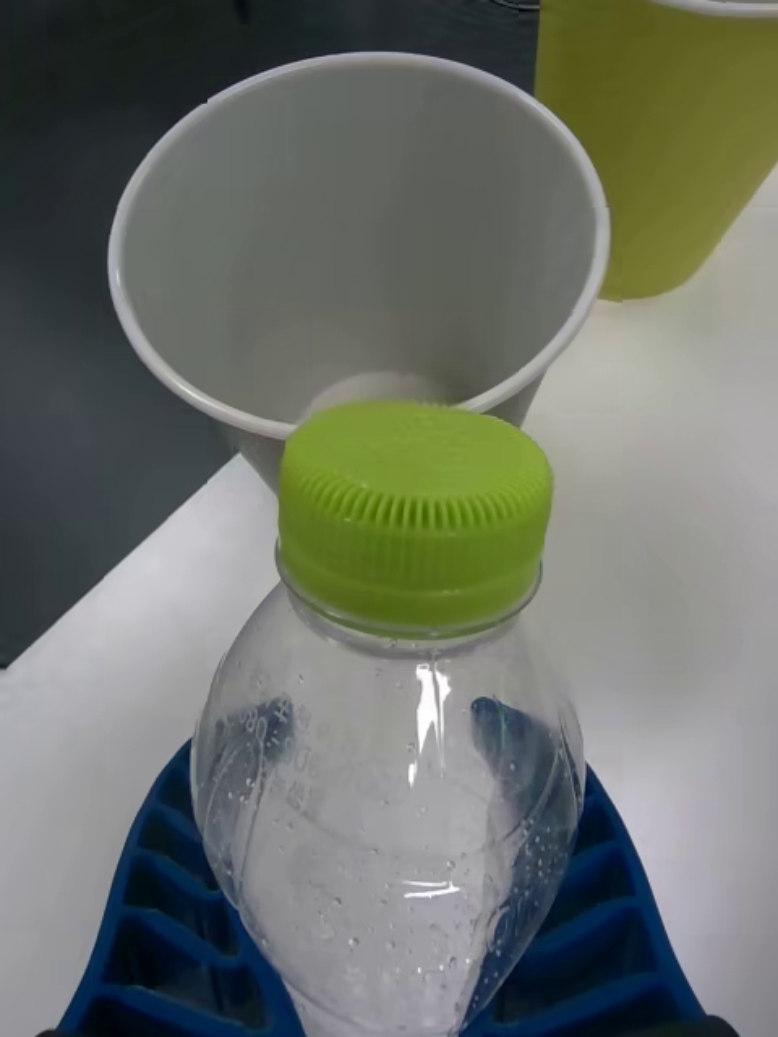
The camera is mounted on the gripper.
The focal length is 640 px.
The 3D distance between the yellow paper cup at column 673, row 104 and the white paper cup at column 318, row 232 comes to 20.9 centimeters.
